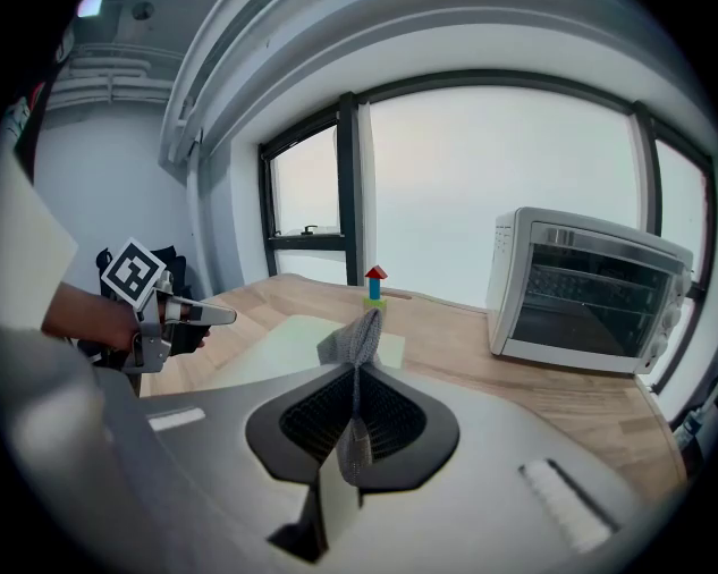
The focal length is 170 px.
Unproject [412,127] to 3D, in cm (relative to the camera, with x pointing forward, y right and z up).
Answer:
(64.5, 26.9, 80.3)

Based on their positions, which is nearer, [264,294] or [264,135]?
[264,294]

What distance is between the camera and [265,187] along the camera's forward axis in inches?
47.52

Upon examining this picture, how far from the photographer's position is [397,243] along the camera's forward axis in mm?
894

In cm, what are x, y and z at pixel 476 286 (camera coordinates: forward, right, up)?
(73.0, 57.0, -0.1)

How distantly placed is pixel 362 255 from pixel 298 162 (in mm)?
853

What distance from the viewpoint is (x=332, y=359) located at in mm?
112

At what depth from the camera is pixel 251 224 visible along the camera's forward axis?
4.044 feet

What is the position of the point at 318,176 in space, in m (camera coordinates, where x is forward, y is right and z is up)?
(1.007, -0.276, 0.741)

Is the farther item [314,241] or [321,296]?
[314,241]

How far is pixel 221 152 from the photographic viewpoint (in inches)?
39.67

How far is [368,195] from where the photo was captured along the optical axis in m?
0.883

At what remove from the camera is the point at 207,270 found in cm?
145.0

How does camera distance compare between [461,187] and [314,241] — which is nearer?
[461,187]

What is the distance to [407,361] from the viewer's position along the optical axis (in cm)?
29.7

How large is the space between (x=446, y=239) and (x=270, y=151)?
58.12 inches

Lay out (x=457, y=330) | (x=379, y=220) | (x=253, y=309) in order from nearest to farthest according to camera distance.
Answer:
(x=457, y=330) → (x=253, y=309) → (x=379, y=220)

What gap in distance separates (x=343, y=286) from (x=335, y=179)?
2.371ft

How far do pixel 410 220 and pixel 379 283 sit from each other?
0.537m

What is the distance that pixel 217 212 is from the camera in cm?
126.9

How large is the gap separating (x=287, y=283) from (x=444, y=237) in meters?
0.777

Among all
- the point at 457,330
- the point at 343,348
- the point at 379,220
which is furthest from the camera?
the point at 379,220

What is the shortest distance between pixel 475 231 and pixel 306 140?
121.3cm
